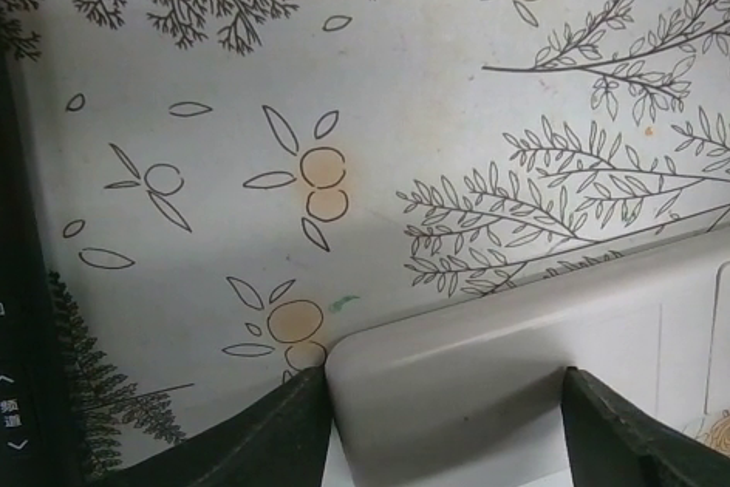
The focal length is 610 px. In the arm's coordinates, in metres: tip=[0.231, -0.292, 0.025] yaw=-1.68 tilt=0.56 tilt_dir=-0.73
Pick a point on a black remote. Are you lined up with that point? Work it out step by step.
Black remote: pixel (22, 439)
Going straight down, the gripper lands at: (446, 383)
Error right in the image ≈ -0.089 m
Error up in the image ≈ 0.006 m (as if seen from straight overhead; perspective puts the point's pixel below the landing spot)
Image right, in the arm's axes = (cos(yaw), sin(yaw)) = (cos(-1.68), sin(-1.68)) = (-0.109, -0.994)
Image up, in the arm's axes = (-sin(yaw), cos(yaw)) = (0.994, -0.109)
Move = error right × image right + error up × image up = -0.089 × (-0.109, -0.994) + 0.006 × (0.994, -0.109) = (0.016, 0.088) m
Target = tip + move = (0.231, -0.292) + (0.016, 0.088) = (0.247, -0.204) m
Distance to move = √(0.016² + 0.088²) = 0.089 m
Lined up (within 0.02 m)? 0.089 ≥ 0.02, so no
